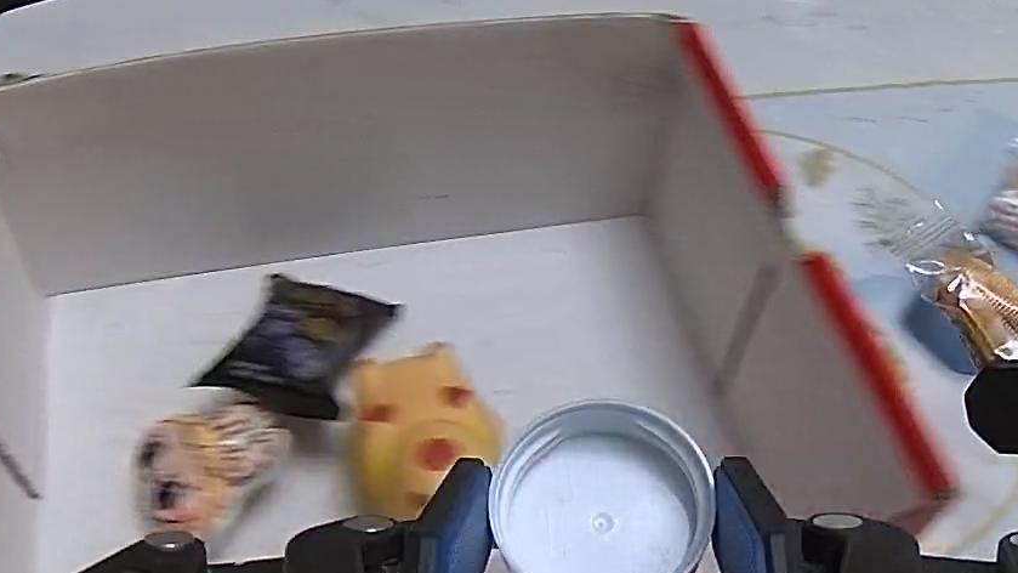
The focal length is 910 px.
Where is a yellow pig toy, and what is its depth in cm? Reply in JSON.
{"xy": [417, 440], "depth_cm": 26.9}
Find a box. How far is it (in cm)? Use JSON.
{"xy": [854, 330], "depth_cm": 25.5}
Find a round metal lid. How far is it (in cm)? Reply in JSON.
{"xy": [602, 531], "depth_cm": 14.9}
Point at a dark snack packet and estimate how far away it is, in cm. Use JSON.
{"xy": [302, 349], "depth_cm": 30.6}
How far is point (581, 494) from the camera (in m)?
0.153
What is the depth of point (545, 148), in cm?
36.9
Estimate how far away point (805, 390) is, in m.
0.286
